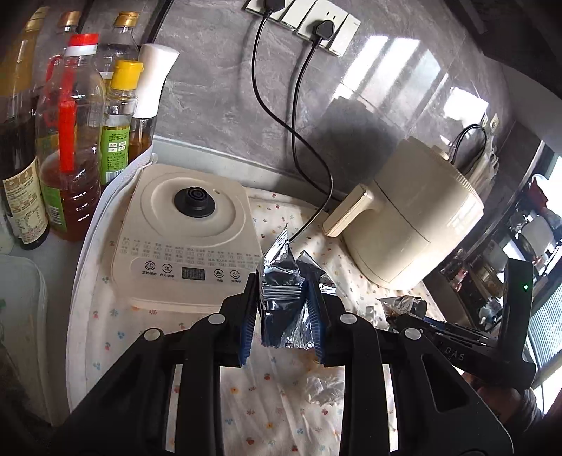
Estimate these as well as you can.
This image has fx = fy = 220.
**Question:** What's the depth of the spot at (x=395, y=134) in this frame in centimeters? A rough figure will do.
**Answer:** 42

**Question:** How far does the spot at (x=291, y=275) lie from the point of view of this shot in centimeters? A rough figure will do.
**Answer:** 12

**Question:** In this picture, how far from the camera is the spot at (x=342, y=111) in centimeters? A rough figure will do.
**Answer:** 36

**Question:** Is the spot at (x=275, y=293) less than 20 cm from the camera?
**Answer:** Yes

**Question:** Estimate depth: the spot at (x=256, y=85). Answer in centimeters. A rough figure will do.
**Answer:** 30

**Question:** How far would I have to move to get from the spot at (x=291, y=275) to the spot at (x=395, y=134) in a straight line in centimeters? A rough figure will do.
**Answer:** 47

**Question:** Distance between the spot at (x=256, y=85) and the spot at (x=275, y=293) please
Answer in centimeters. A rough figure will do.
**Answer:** 32

